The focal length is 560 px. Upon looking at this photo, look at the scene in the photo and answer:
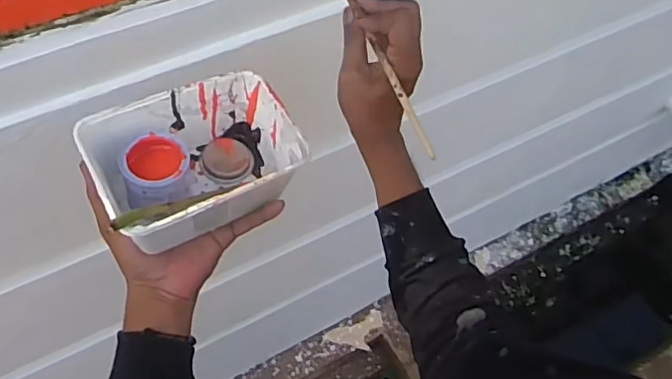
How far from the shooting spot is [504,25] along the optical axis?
1.056 metres

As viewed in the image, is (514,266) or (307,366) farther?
(514,266)

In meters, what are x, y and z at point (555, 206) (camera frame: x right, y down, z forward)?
(0.728, 0.058, 1.865)

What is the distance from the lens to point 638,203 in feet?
6.521

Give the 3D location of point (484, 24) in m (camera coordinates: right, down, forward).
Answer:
(0.278, -0.310, 1.059)

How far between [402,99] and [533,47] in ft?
2.230

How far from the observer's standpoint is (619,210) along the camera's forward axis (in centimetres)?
195.3

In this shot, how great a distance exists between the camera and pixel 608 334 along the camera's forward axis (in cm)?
203.1

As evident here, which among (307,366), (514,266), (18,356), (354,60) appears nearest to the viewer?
(354,60)

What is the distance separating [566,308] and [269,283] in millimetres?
1188

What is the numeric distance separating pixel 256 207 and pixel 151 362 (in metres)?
0.160

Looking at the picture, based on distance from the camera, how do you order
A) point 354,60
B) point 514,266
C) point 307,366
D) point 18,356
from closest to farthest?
point 354,60 → point 18,356 → point 307,366 → point 514,266

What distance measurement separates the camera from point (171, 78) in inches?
25.49

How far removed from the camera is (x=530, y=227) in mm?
1856

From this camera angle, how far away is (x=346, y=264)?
1374mm

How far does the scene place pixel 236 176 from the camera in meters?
0.541

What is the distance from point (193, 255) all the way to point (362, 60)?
0.791ft

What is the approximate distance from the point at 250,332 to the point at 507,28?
1118 millimetres

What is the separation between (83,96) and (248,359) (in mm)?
1221

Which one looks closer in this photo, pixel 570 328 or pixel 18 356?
pixel 18 356

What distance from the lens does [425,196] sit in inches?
22.41

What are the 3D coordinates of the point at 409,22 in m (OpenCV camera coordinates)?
(0.066, -0.151, 0.510)

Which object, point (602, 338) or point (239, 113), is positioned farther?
point (602, 338)
